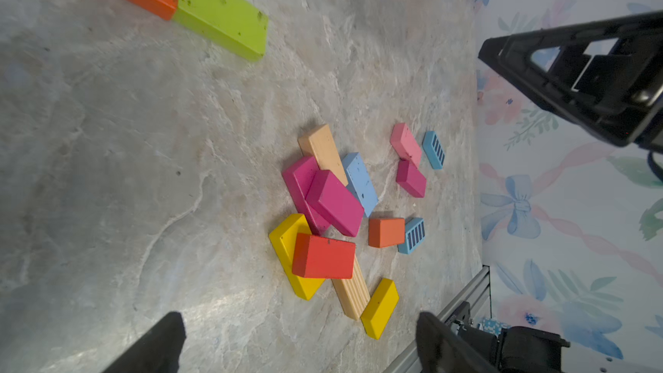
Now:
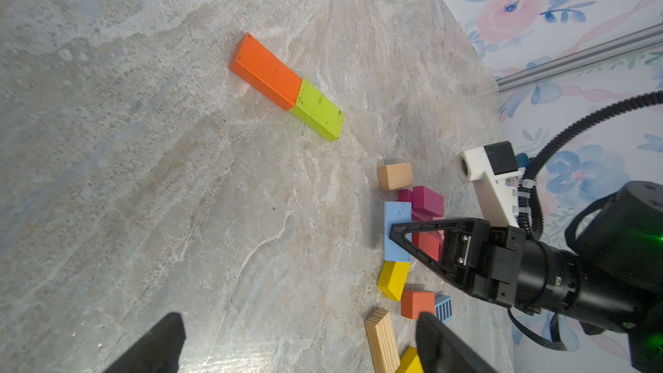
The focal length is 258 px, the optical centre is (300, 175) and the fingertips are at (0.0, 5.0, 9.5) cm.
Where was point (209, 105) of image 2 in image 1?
[1, 23]
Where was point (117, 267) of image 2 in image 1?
out of view
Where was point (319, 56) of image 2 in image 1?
out of view
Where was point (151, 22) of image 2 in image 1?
out of view
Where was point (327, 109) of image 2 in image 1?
[237, 11]
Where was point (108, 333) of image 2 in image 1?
out of view
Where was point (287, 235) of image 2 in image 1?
[208, 203]
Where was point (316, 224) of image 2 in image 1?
[250, 179]
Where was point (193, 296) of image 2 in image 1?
[65, 324]
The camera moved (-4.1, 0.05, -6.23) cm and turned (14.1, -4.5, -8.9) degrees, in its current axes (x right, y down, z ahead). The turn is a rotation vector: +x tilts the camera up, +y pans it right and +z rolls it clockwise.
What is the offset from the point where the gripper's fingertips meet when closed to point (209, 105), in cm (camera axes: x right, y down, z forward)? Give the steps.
In image 1: (1, 23)
Lens distortion: small
With the camera's turn undone = (1, 23) rotated by (-14.1, 4.5, 8.9) degrees = (91, 73)
Disparity in x = 91 − 209 = -118 px
Pixels from centre = 91 − 300 = -209 px
Depth = (focal length × move right − pixels from centre × move ahead) / disparity = (258 × (-4.1) − (-209) × (-6.23)) / (-118) = (-1057.8 − 1302.07) / (-118) = -2359.87 / (-118) = 20.0 cm
Right of the camera ≈ -7.1 cm
Down from the camera ≈ -5.1 cm
Offset = (right, down, depth) − fingertips = (-7.1, -5.1, 20.0) − (0.0, 5.0, 9.5) = (-7.1, -10.1, 10.5) cm
Would the fingertips close on that exact spot? no
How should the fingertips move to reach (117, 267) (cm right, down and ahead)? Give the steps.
In image 1: out of view, so can't triangulate
Depth by eye ≈ 15.2 cm
Right of the camera ≈ -10.8 cm
Down from the camera ≈ 5.0 cm
Offset = (right, down, depth) − fingertips = (-10.8, 5.0, 15.2) − (0.0, 5.0, 9.5) = (-10.8, 0.0, 5.7) cm
Would the fingertips close on that exact spot? no
